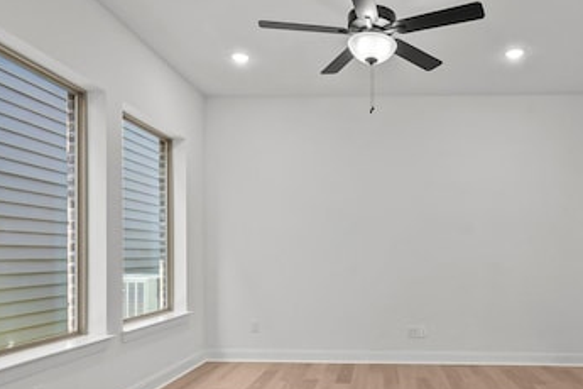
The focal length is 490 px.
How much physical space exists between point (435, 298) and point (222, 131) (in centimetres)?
285

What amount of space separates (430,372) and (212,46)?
343cm

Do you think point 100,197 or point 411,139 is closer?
point 100,197

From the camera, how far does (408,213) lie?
196 inches

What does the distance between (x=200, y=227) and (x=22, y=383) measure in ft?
8.67

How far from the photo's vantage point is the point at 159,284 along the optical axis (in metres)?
4.86

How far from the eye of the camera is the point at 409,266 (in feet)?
16.2

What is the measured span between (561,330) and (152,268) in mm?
4017

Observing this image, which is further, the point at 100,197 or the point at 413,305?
the point at 413,305

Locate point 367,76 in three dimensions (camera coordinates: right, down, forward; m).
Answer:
(0.73, -1.09, 4.60)

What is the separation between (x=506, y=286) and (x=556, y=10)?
8.89 feet

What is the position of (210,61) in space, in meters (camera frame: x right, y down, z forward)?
(-0.65, -1.12, 4.52)

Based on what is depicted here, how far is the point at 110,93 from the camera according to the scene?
3737 mm

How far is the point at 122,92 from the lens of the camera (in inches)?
154

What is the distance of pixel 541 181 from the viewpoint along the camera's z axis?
4.72m

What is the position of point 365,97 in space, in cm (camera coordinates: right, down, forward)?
(80, -101, 518)

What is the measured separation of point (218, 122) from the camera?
5.50 meters

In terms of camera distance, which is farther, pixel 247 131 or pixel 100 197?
pixel 247 131

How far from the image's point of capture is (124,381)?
3.72 metres

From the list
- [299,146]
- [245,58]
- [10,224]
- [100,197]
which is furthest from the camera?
[299,146]

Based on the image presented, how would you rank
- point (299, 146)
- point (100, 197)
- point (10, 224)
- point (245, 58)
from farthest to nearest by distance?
1. point (299, 146)
2. point (245, 58)
3. point (100, 197)
4. point (10, 224)

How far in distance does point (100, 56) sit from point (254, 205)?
2.17m

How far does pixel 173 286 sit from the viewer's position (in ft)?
16.3
